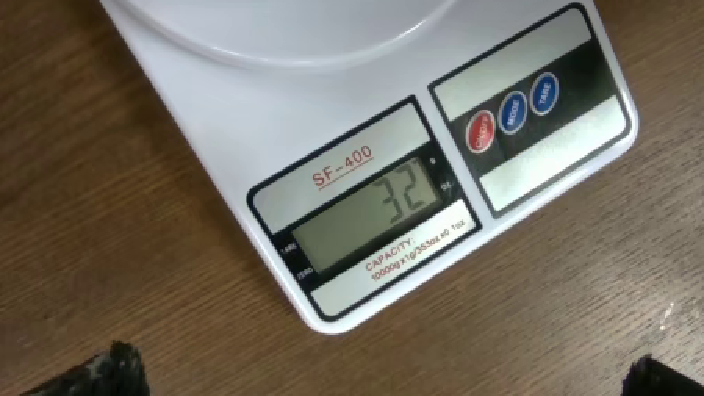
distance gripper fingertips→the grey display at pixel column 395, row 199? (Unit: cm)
9.3 centimetres in a straight line.
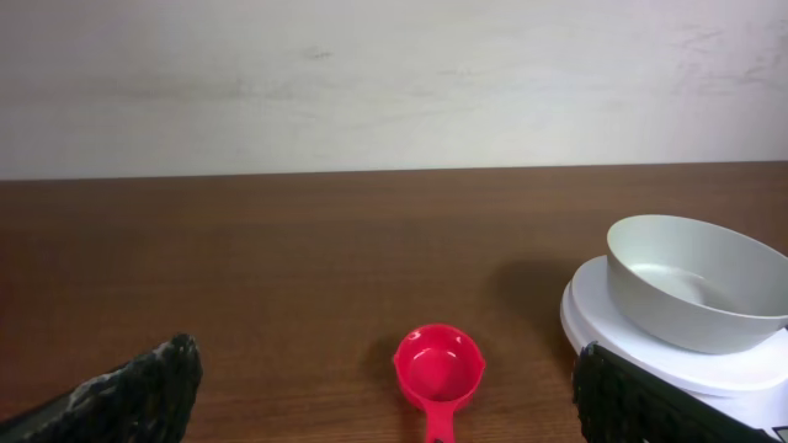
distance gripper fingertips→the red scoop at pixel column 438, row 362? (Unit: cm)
21.3 centimetres in a straight line.
